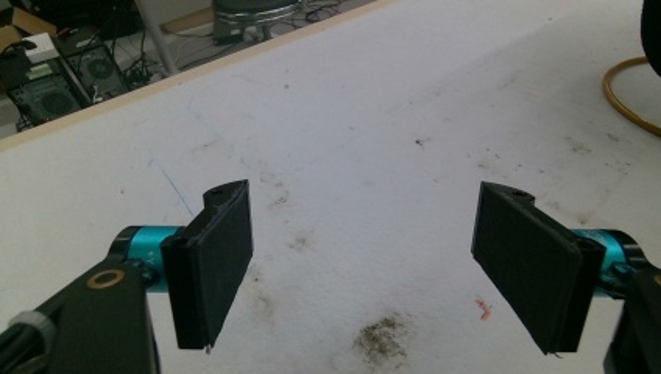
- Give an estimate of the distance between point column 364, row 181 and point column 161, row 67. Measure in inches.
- About 72.5 inches
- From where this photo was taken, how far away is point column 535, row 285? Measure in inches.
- About 3.0 inches
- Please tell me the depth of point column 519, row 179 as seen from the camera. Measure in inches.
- About 9.1 inches
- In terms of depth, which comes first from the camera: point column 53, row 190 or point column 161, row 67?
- Point column 53, row 190
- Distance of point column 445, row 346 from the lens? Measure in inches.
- About 6.3 inches
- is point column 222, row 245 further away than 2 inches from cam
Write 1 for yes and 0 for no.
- 1
